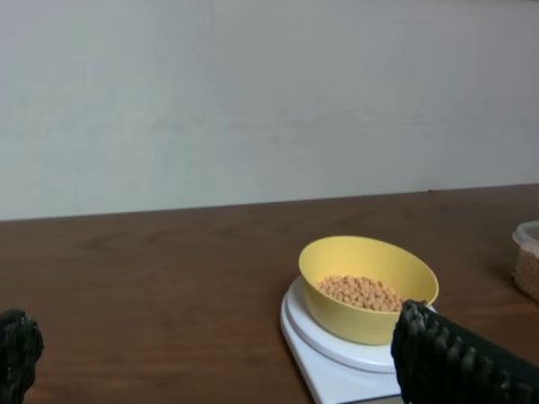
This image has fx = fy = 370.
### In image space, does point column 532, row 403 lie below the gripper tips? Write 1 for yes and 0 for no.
1

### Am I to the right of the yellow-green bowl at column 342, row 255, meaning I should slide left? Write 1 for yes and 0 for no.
0

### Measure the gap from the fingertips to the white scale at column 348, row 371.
25.8 centimeters

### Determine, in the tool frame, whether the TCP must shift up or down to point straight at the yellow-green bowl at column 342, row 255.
down

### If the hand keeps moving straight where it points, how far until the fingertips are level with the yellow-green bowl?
25.3 centimeters

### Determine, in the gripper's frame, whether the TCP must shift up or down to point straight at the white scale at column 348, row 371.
down

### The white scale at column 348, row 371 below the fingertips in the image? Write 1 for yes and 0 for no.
1

